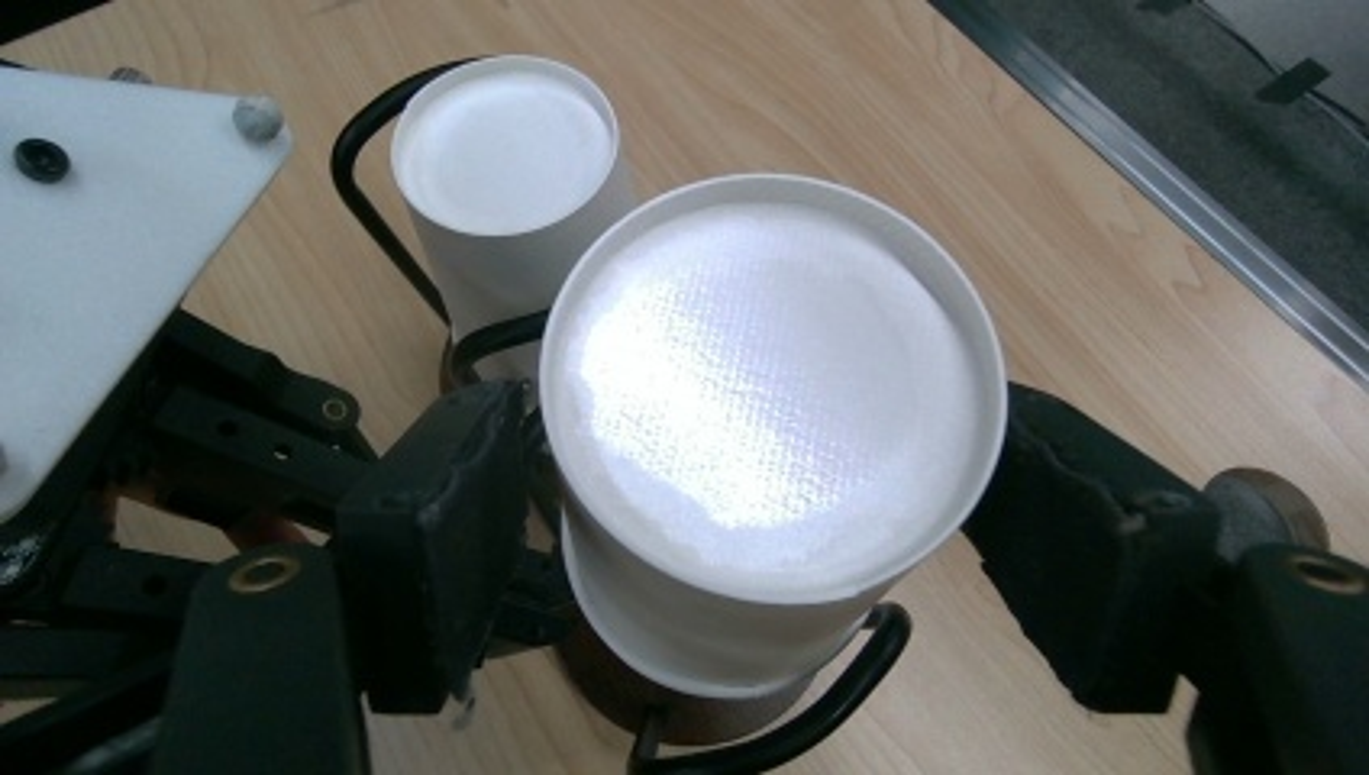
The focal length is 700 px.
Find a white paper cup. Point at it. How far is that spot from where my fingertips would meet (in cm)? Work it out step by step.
Where the fingertips would meet: at (737, 440), depth ≈ 11.2 cm
White paper cup: at (505, 150), depth ≈ 16.9 cm
Forward = object depth - fingertip depth = 16.9 - 11.2 = 5.7 cm
Right of the fingertips ≈ -5.1 cm
Down from the fingertips ≈ -6.6 cm
Total distance = √(forward² + right² + down²) = √(5.7² + (-5.1)² + (-6.6)²) = 10.1 cm
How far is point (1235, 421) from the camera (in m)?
0.300
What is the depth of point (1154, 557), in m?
0.066
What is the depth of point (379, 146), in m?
0.352
